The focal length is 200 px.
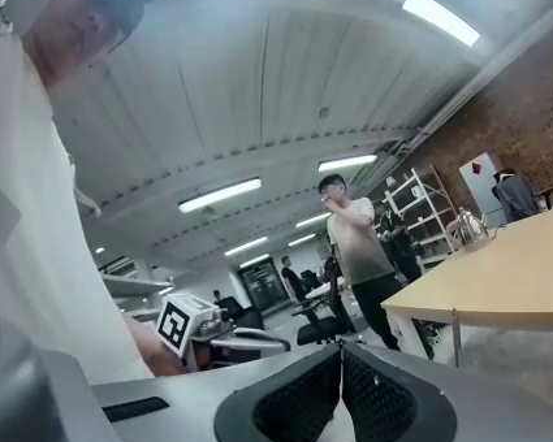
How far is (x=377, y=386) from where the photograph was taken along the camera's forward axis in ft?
0.18

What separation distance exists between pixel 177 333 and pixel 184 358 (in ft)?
0.11

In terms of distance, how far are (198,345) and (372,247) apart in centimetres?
126.7

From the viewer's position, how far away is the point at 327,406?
0.227ft

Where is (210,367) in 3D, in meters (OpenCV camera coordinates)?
(-0.101, 0.189, 0.227)

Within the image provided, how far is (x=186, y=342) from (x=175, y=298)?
0.220 feet

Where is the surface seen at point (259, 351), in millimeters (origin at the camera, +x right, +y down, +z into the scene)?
(-30, 166, 227)

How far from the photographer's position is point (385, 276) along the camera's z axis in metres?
1.18

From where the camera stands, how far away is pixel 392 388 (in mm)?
48

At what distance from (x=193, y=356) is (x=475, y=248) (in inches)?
42.82

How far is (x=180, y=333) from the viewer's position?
0.24 metres

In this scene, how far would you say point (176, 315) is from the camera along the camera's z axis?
0.25 metres

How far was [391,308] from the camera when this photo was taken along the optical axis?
0.63 m

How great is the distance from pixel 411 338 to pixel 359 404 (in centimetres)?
76.8

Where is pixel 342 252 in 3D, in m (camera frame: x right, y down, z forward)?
(0.475, 0.228, 1.356)

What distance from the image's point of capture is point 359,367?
0.225 feet

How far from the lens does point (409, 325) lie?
21.88 inches
